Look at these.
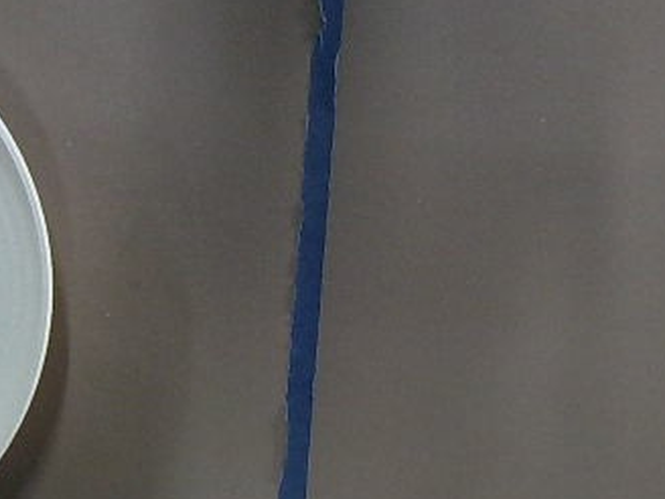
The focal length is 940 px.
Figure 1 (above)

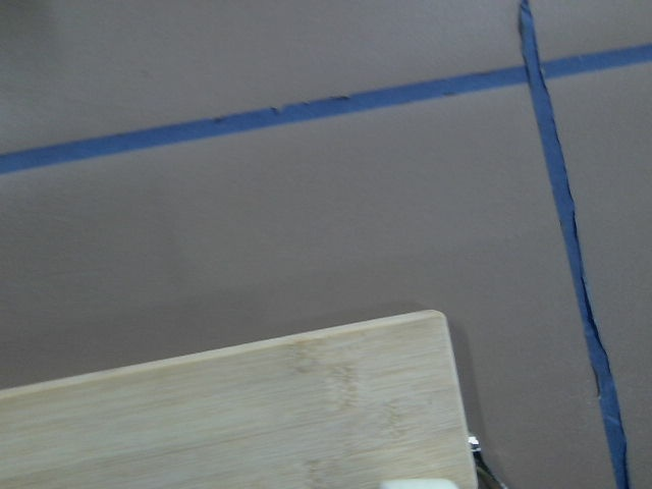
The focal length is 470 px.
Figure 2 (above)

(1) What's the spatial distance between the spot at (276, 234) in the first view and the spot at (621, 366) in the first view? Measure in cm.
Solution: Just about 13.3 centimeters.
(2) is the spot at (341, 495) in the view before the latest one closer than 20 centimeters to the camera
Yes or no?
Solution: no
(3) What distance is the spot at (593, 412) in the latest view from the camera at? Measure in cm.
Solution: Close to 23.5 centimeters.
